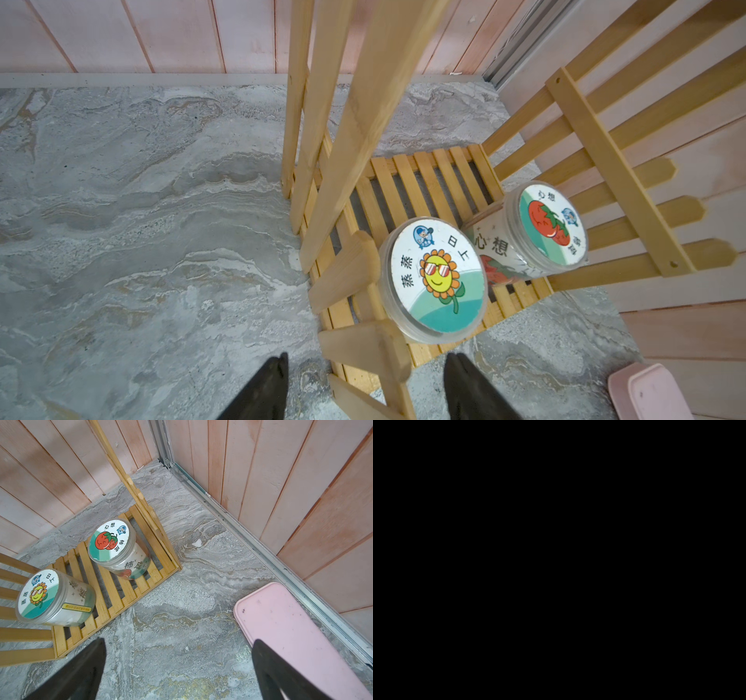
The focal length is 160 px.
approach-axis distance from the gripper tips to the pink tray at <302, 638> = 90 mm
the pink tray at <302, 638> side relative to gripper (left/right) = right
